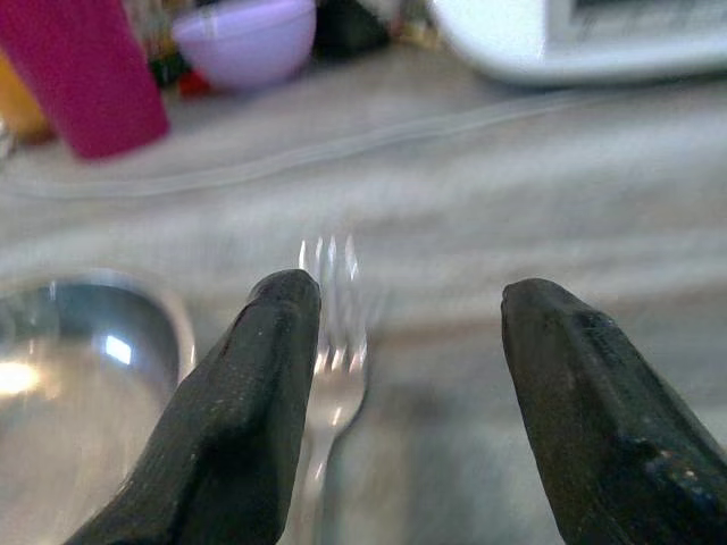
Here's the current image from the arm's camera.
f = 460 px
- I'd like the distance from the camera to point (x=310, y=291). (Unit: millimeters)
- The camera sees point (x=310, y=291) at a depth of 95 mm.
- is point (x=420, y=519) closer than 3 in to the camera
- No
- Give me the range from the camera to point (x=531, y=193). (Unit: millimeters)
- Point (x=531, y=193) has a depth from the camera of 205 mm.
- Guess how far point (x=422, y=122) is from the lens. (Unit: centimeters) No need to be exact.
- Point (x=422, y=122) appears at a camera distance of 29 cm.
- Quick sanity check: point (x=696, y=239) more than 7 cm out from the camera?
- Yes
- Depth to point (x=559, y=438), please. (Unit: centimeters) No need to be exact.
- Seen from the camera, point (x=559, y=438) lies at a depth of 7 cm.
